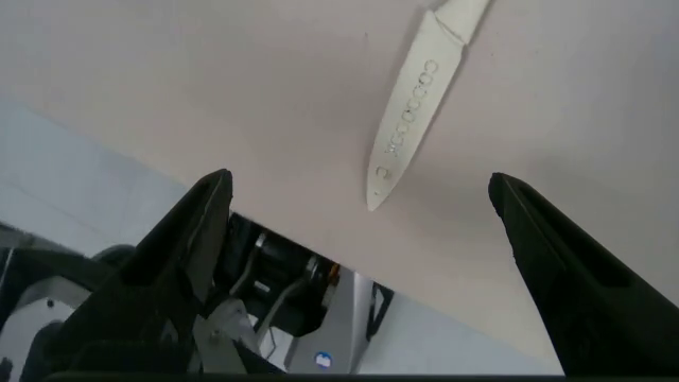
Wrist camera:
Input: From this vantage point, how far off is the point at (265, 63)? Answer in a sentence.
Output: From the lens, the point at (265, 63) is about 24.2 cm away.
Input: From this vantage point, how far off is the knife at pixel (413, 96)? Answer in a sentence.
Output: From the lens, the knife at pixel (413, 96) is about 21.9 cm away.
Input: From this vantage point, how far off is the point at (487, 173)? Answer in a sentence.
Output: From the lens, the point at (487, 173) is about 22.1 cm away.
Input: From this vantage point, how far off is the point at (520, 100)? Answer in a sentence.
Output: From the lens, the point at (520, 100) is about 20.9 cm away.
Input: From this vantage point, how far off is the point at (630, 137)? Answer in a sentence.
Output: From the lens, the point at (630, 137) is about 19.9 cm away.
